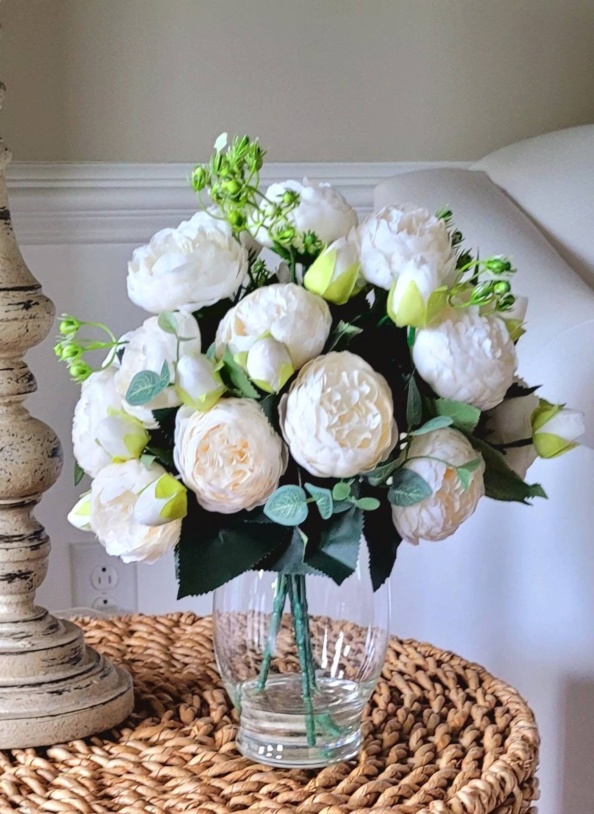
> depth check: the flower arrangement vs the outlet cover plate, which is farther
Options: the flower arrangement | the outlet cover plate
the outlet cover plate
> gripper aperture needed for the outlet cover plate?
Options: 7.4cm | 2.3cm | 4.1cm
7.4cm
> Width of the clear glass vase please.
Options: 12.3cm | 19.3cm
12.3cm
